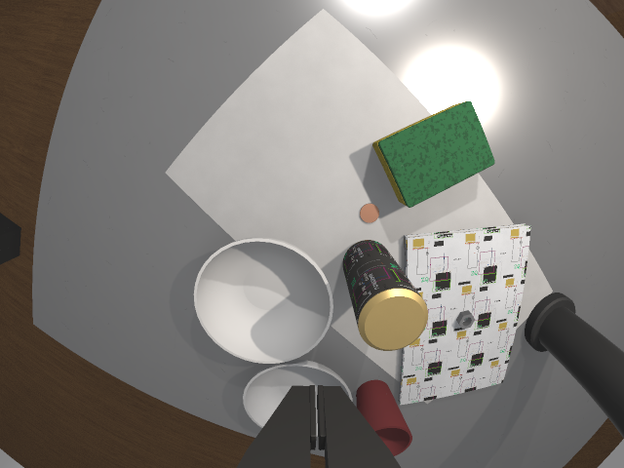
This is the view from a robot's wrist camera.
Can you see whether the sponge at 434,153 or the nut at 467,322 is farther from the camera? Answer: The farther one is the nut.
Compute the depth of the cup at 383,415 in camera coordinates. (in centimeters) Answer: Maybe 31.5 cm.
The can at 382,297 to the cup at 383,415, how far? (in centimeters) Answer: It's about 19.4 cm.
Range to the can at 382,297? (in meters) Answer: 0.213 m.
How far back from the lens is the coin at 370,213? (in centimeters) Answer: 33.1 cm.
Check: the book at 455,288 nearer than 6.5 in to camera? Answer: no
